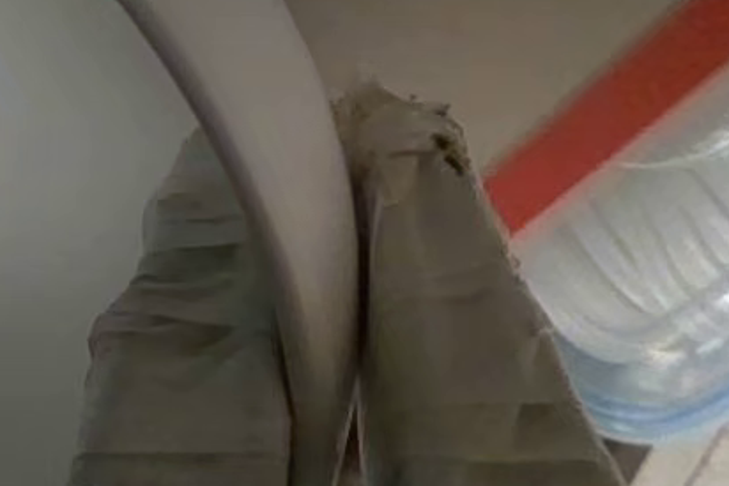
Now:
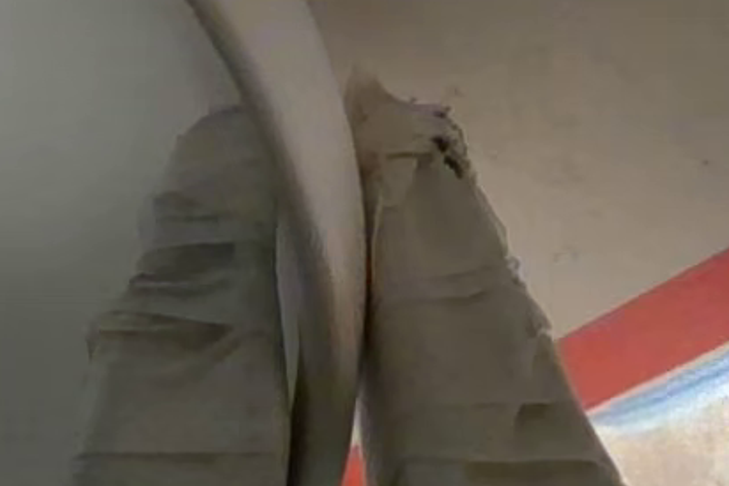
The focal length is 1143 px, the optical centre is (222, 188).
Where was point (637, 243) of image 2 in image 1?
[520, 64]
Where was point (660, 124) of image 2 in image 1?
out of view
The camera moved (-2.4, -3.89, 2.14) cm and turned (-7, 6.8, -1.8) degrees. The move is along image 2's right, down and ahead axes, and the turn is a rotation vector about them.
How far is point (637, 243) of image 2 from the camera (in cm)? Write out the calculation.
Match in image 1: (520, 64)
Lens distortion: small
With the camera's turn undone = (520, 64) rotated by (7, -6.8, 1.8) degrees = (389, -68)
Parallax in y = -68 - 243 = -311 px
Pixels from centre = -68 - 188 = -256 px
Depth = (focal length · move down - pixels from centre · move ahead) / parallax = (1143 · (-3.89) - (-256) · 2.14) / (-311) = (-4446.27 - (-547.84)) / (-311) = -3898.43 / (-311) = 12.5 cm
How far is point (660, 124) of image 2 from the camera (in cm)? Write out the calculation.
Match in image 1: out of view, so can't triangulate
Estimated depth ≈ 11.9 cm
